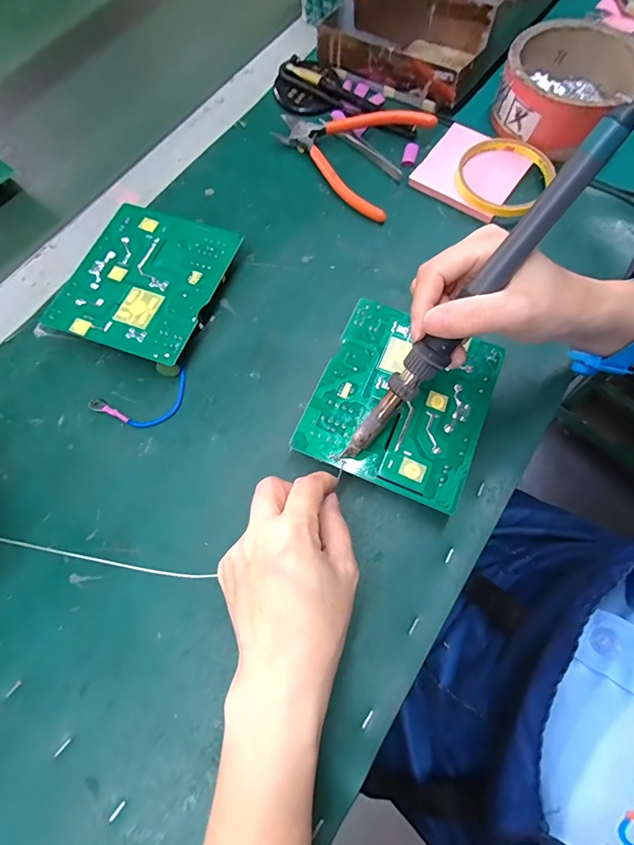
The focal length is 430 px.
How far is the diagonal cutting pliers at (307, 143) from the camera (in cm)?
41.1
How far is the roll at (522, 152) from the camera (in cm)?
39.4
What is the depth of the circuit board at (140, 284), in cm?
35.4
